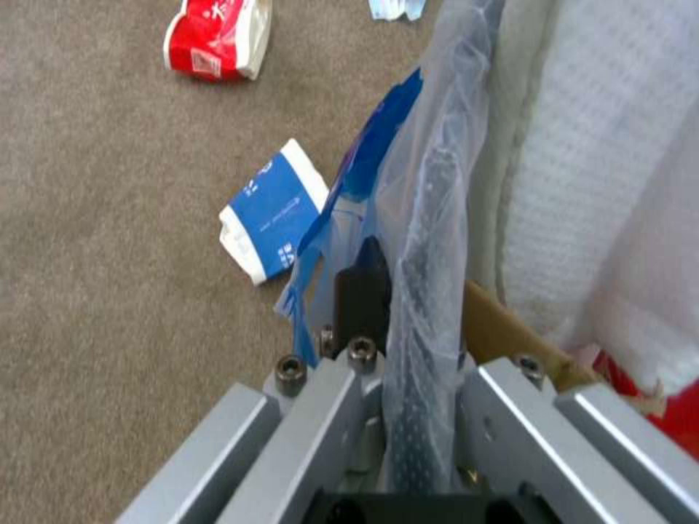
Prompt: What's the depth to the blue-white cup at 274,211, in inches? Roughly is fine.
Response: 16 inches

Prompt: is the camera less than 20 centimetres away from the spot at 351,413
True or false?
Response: true

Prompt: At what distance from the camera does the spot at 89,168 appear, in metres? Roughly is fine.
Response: 0.40 metres

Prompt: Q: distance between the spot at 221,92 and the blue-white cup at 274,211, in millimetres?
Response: 164 millimetres

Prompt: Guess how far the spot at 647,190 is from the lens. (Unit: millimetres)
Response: 134 millimetres

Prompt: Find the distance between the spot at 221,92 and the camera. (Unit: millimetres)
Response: 461 millimetres

